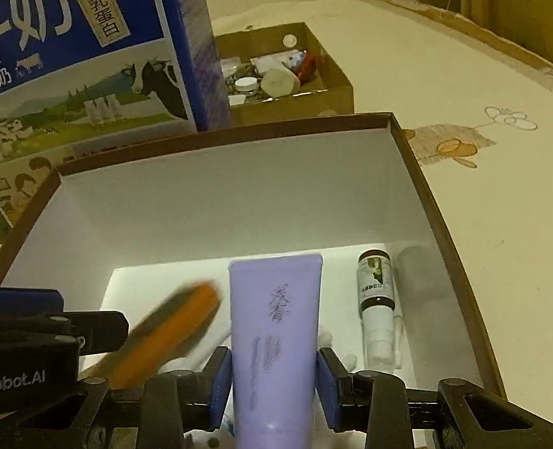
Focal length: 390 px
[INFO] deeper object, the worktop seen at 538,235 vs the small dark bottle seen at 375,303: The worktop
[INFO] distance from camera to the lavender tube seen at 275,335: 13.5 centimetres
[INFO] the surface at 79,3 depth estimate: 19.2 centimetres
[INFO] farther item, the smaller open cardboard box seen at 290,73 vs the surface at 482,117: The smaller open cardboard box seen at 290,73
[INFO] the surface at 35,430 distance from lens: 5.7 centimetres
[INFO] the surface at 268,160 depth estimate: 26.2 centimetres
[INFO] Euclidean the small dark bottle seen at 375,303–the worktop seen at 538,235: 18.8 centimetres
